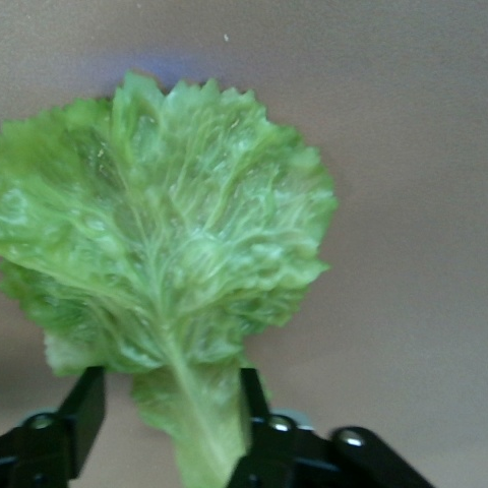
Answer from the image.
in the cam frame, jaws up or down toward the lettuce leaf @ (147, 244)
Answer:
Direction: up.
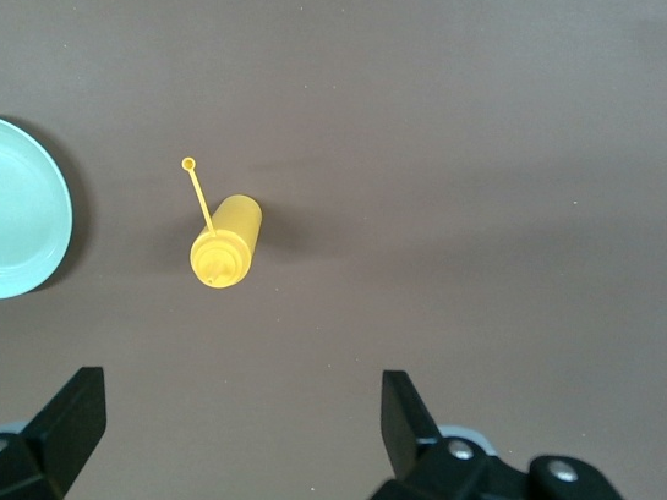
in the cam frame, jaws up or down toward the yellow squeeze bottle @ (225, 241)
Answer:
Direction: up.
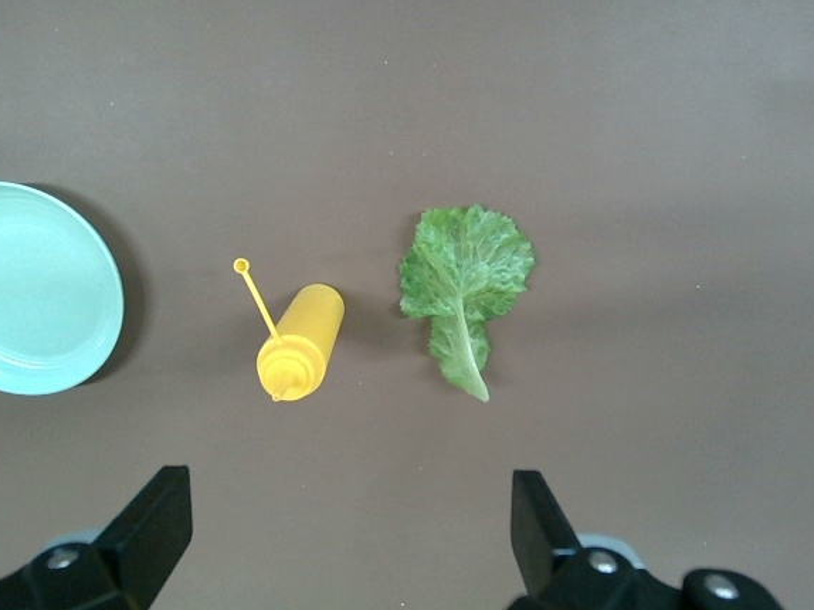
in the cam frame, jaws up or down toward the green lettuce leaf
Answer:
Direction: up.
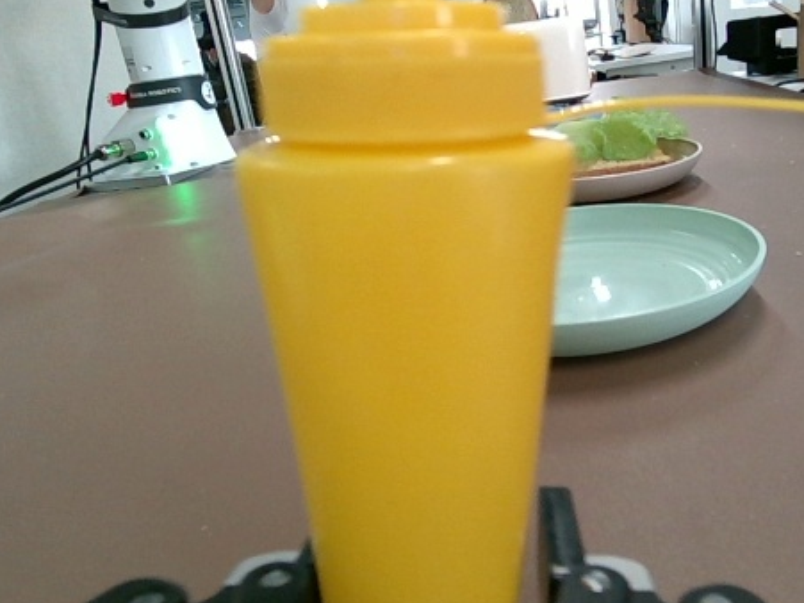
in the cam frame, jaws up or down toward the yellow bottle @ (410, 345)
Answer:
Direction: up.
